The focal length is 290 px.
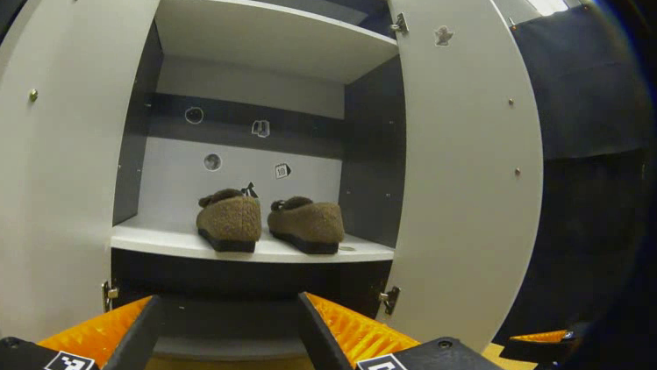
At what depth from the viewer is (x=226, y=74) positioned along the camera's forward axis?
0.563 meters

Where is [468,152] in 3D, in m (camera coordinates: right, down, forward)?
(0.193, -0.045, 0.343)

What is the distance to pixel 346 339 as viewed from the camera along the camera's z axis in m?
0.104

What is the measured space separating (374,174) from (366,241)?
0.493ft

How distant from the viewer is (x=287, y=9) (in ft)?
1.245

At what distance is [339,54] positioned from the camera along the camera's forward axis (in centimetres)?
52.2

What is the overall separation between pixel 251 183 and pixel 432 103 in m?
0.422

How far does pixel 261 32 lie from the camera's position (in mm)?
430

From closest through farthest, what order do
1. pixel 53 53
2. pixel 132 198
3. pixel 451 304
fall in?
pixel 53 53 → pixel 451 304 → pixel 132 198

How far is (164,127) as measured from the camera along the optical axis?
51.2 cm

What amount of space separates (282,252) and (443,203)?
24.0 centimetres

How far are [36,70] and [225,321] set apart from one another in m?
0.557

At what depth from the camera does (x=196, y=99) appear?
1.763ft

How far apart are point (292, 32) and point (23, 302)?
55.7 cm

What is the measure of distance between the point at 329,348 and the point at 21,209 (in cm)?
19.0

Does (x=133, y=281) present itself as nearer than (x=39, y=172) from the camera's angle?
No

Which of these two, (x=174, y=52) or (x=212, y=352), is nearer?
(x=212, y=352)

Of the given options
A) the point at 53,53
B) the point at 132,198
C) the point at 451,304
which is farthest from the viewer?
the point at 132,198

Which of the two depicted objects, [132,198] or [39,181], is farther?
[132,198]

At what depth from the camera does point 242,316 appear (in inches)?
20.03

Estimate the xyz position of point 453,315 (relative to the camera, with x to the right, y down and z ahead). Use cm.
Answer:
(18.0, 18.5, 30.5)

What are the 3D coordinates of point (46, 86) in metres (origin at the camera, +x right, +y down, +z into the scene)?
(-0.167, -0.073, 0.096)

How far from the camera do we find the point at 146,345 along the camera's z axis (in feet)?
0.298
